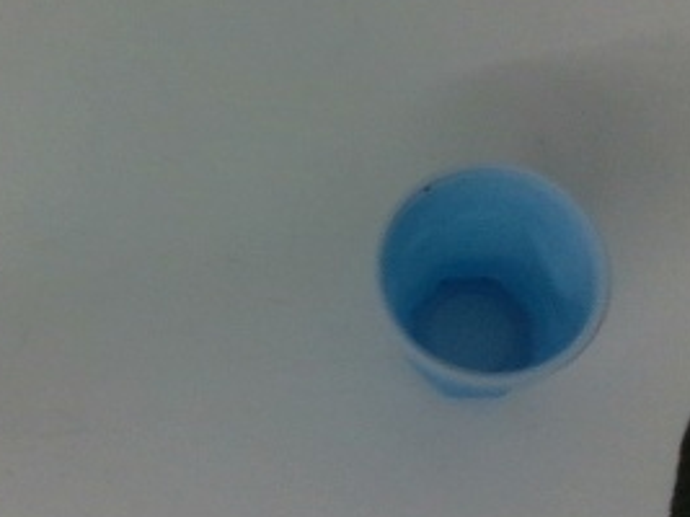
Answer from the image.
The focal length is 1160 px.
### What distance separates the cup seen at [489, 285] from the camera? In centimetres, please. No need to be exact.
44 centimetres

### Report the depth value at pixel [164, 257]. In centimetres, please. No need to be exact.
45 centimetres

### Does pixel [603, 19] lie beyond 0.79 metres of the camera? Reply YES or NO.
NO

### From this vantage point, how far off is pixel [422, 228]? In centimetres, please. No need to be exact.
39 centimetres

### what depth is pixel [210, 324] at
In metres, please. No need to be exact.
0.44 metres

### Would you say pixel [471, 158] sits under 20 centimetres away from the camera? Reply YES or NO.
NO

